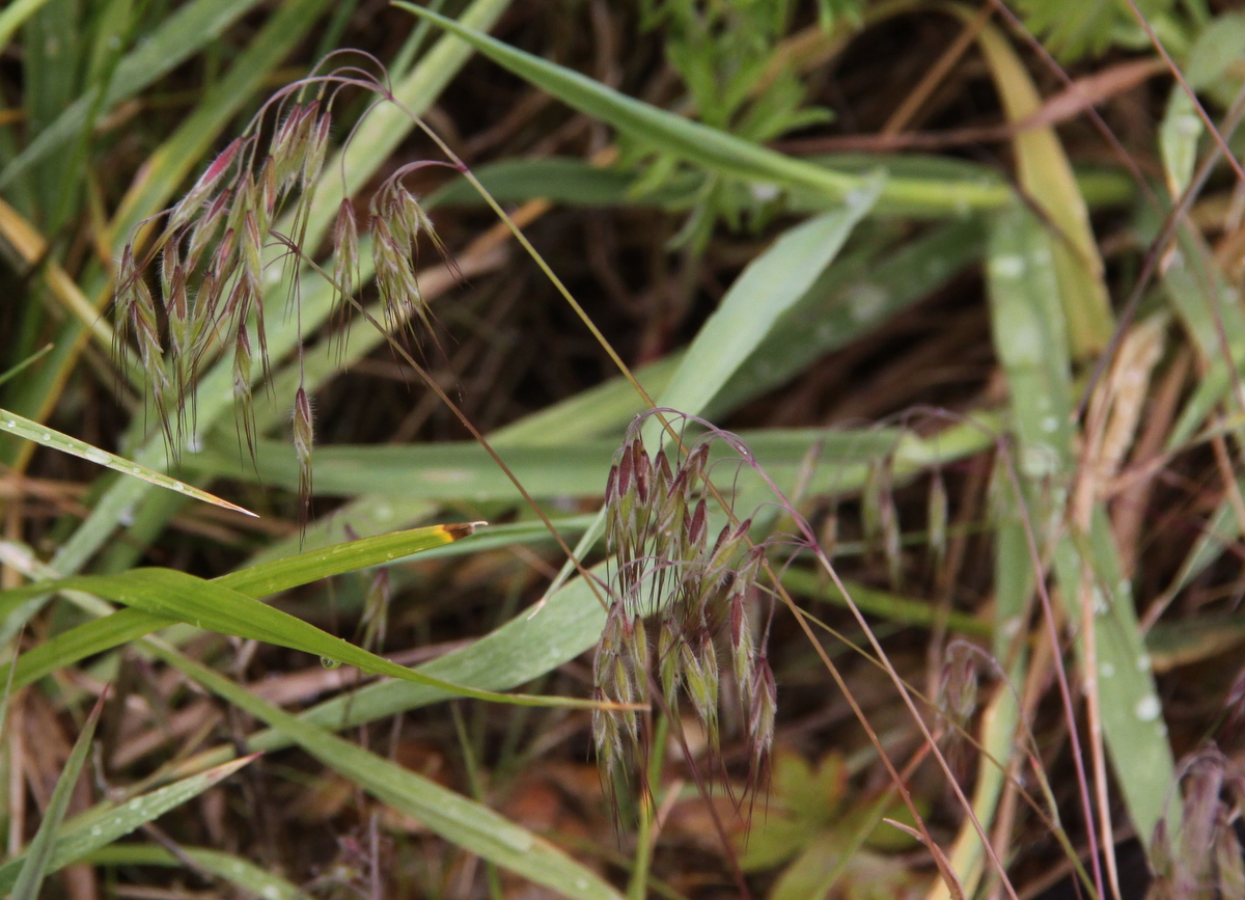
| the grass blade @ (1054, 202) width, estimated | 0.9 cm. |
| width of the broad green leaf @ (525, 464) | 0.9 cm. |
